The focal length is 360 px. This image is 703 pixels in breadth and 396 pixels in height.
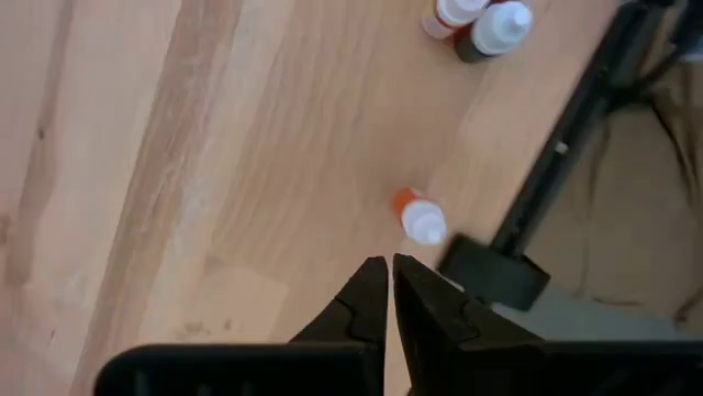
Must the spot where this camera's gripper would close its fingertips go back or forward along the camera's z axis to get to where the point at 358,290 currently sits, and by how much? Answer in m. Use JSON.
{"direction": "back", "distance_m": 0.030}

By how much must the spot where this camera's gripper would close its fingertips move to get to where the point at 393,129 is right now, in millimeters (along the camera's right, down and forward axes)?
(9, -55, 66)

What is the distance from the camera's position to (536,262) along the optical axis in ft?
0.654

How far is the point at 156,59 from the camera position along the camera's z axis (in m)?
0.164

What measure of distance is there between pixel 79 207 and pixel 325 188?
0.416ft

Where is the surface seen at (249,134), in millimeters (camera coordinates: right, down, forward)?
(-51, -33, 174)

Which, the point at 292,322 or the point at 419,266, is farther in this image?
the point at 292,322

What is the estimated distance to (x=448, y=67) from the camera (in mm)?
169

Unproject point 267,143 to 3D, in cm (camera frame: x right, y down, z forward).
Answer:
(-4.3, -2.9, 17.6)

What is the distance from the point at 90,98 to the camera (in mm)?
168

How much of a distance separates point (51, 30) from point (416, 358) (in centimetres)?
20.5

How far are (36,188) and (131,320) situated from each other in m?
0.084

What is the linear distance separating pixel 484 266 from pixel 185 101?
172 millimetres

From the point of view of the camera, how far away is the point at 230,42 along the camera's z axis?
0.163 meters

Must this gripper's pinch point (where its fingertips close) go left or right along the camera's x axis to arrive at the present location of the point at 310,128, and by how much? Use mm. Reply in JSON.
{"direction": "left", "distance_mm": 32}

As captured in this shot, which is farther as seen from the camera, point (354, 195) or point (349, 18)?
point (354, 195)

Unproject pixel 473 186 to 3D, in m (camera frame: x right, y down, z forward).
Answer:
(0.062, -0.008, 0.185)

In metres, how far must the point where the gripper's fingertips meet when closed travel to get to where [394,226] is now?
0.080

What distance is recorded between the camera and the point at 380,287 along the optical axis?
8.1 centimetres

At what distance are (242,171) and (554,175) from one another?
16.2cm

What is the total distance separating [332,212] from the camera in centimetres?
18.6

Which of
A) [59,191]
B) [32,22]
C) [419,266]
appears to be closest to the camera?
[419,266]

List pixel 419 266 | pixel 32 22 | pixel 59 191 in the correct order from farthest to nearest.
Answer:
pixel 59 191 > pixel 32 22 > pixel 419 266

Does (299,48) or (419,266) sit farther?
(299,48)

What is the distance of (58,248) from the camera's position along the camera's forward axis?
0.186 meters

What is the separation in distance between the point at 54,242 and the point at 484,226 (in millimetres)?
228

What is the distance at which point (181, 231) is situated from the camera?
186 millimetres
